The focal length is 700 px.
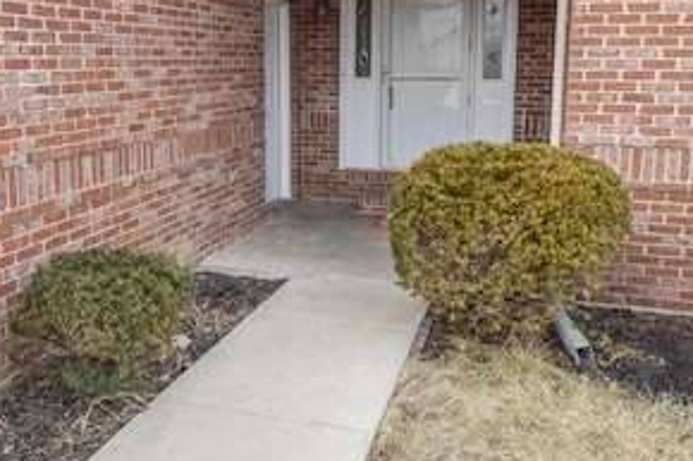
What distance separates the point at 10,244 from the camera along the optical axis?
3554 millimetres

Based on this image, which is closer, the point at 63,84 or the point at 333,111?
the point at 63,84

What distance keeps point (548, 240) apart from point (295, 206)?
163 inches

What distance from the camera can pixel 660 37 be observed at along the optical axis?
4.44 meters

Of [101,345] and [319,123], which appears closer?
[101,345]

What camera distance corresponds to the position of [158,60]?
4.86 meters

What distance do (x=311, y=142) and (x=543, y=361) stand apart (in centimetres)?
436

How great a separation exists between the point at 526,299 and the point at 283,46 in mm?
4337

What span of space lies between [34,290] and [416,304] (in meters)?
2.49

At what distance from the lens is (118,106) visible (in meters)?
4.41

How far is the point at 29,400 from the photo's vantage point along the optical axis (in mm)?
3594

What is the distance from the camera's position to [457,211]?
4.00m

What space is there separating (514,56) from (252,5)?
9.00ft

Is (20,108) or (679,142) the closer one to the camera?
(20,108)

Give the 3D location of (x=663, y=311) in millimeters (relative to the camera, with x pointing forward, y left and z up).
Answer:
(4894, -2088, -508)

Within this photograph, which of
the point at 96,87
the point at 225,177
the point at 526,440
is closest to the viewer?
the point at 526,440

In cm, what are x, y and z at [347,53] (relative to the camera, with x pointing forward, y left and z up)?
(747, 0, 194)

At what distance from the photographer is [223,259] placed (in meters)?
5.92

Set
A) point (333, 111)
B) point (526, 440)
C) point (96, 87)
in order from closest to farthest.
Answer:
point (526, 440) < point (96, 87) < point (333, 111)

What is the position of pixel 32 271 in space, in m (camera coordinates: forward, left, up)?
(3.74, 1.69, -0.21)

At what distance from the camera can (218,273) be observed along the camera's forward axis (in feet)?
18.2

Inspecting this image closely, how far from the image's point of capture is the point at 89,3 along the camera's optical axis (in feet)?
13.1

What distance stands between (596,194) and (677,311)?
1.37 metres
